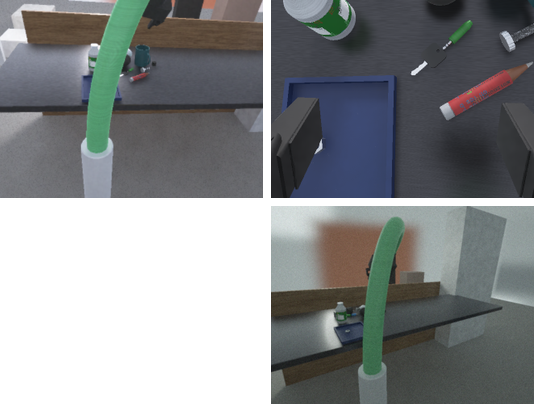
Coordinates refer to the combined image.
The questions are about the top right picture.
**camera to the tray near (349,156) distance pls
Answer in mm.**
Maybe 378 mm.

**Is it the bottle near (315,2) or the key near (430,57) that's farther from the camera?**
The more distant is the key.

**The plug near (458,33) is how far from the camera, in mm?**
The plug near (458,33) sits about 358 mm away.

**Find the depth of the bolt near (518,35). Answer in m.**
It's about 0.337 m away.

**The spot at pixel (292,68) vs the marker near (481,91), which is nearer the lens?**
Looks like the marker near (481,91).

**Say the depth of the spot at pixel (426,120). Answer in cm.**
Somewhere near 36.5 cm.

